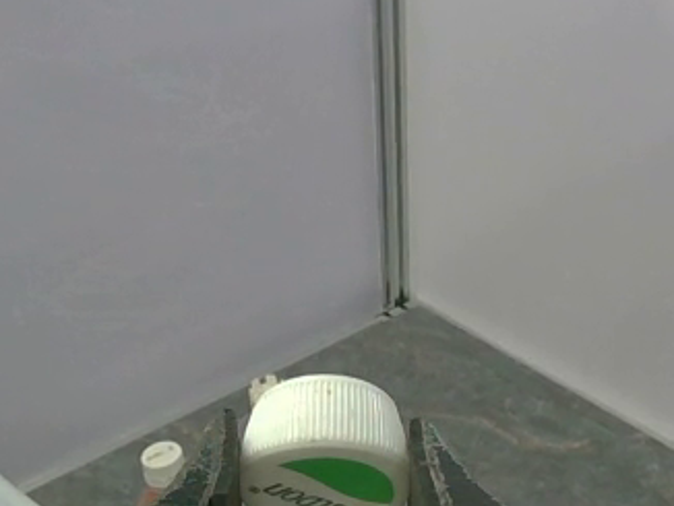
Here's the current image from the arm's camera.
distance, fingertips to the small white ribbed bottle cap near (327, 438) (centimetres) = 2
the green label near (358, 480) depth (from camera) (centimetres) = 13
